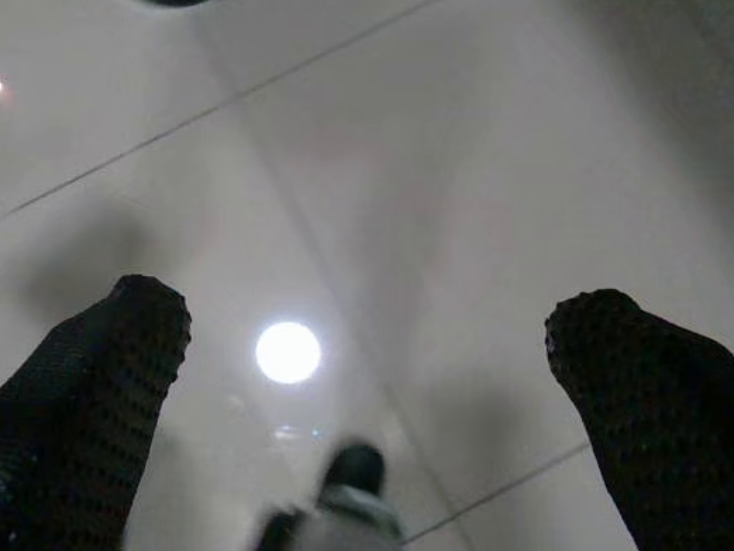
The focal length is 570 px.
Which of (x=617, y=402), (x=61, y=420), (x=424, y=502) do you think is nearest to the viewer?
(x=61, y=420)

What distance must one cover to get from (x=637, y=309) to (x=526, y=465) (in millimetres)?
579

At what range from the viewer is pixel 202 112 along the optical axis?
0.685 metres

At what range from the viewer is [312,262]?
65.1cm

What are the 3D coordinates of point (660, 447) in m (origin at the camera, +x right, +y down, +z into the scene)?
(0.038, 0.022, 0.076)

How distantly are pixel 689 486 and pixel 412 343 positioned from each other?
1.856 feet

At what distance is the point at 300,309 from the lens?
0.644 m

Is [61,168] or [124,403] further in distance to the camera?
[61,168]

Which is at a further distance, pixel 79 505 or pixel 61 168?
pixel 61 168

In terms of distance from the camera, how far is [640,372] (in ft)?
0.261

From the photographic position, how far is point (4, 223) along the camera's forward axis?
67.3cm

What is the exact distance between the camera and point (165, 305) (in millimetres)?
88

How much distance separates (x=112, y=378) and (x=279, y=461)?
0.577 meters

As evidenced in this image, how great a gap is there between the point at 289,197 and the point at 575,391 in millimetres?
590

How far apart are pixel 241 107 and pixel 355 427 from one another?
1.312 ft

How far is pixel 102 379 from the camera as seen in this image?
69mm

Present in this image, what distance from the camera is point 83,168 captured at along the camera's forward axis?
0.681 metres

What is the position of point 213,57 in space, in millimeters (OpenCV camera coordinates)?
(-192, -273, 694)

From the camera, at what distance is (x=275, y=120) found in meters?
0.676

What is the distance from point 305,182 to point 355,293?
0.143 meters

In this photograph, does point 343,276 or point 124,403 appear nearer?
point 124,403

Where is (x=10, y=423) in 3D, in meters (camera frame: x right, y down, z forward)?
(-0.038, 0.016, 0.059)

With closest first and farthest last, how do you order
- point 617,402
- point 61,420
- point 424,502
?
1. point 61,420
2. point 617,402
3. point 424,502
